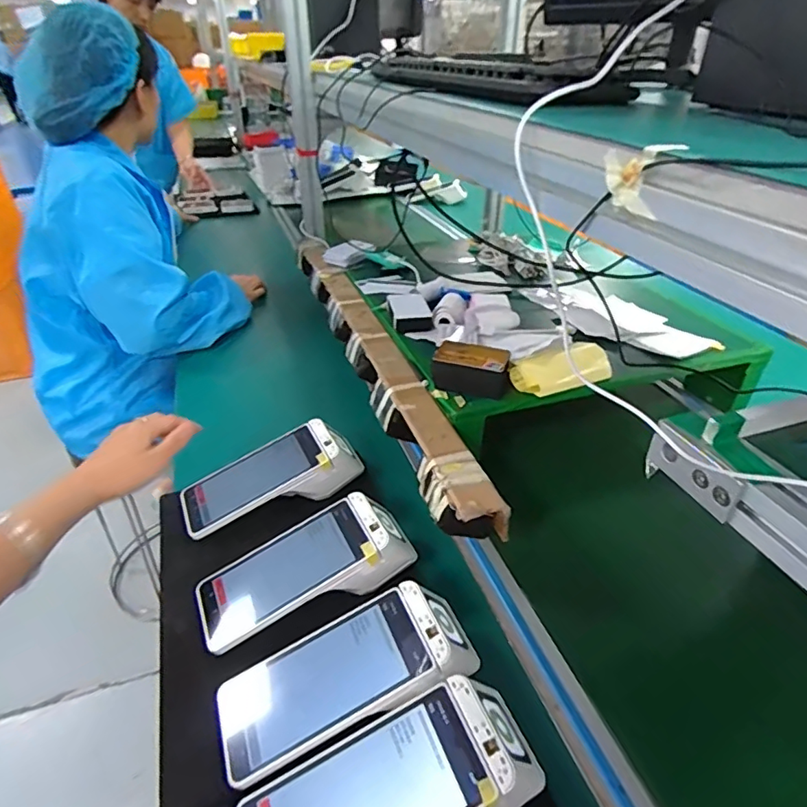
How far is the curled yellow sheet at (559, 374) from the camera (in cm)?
67.0
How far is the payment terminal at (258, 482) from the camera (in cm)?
63.4
